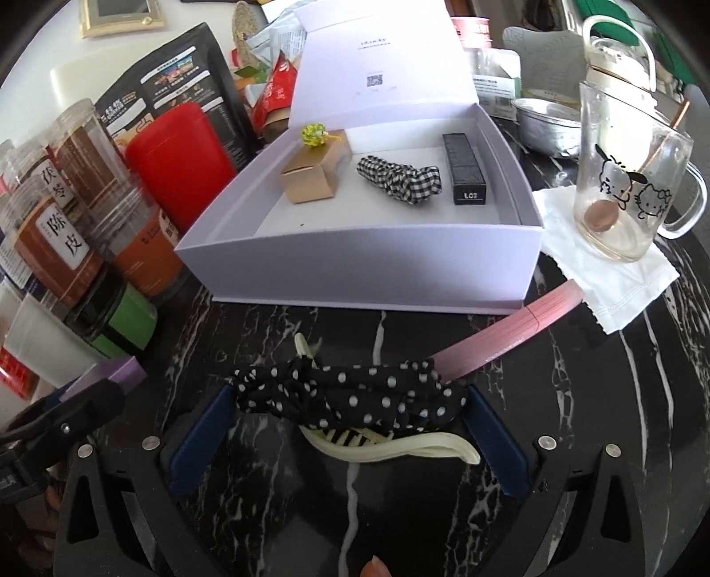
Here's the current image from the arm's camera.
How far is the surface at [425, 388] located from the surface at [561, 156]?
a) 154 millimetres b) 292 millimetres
b
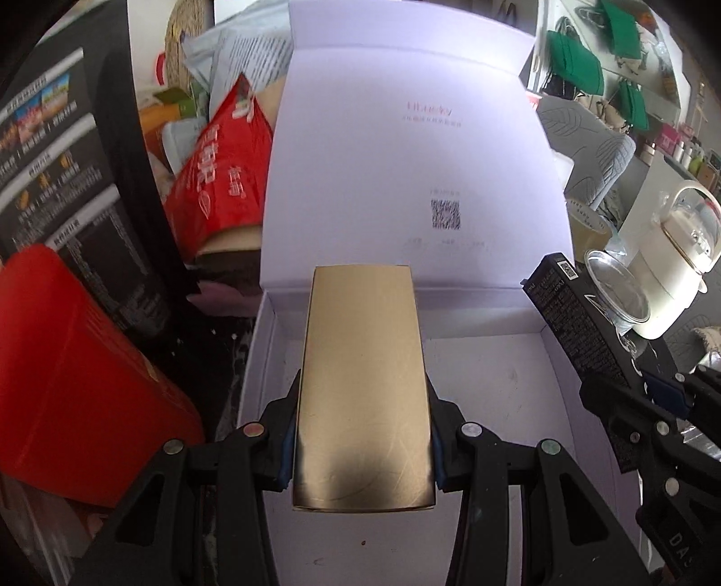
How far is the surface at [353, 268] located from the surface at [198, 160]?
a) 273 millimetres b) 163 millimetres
b
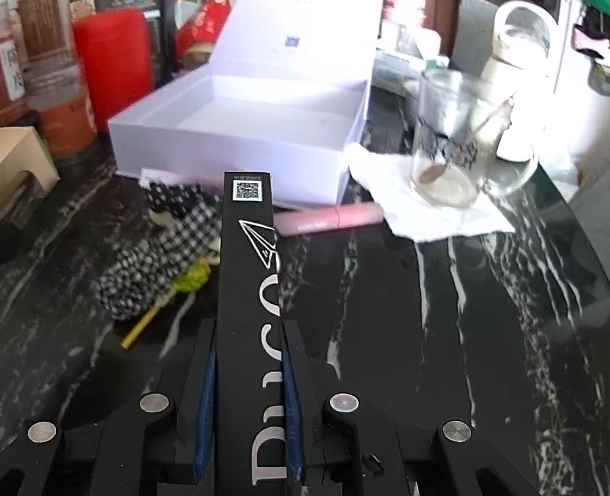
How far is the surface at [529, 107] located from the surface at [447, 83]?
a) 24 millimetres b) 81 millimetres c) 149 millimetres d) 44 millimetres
c
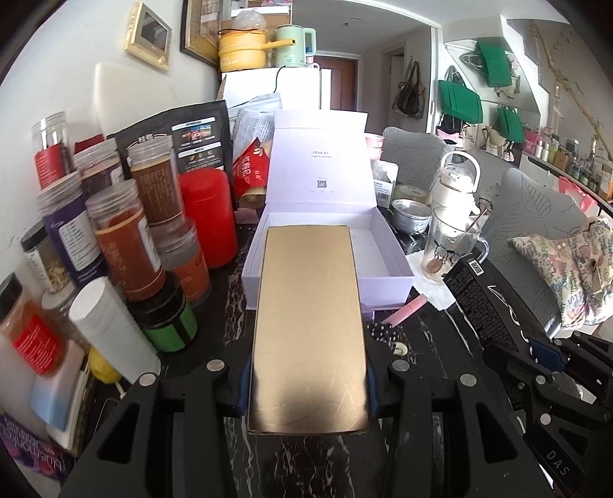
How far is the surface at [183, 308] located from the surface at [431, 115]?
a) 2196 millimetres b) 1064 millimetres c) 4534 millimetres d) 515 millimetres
a
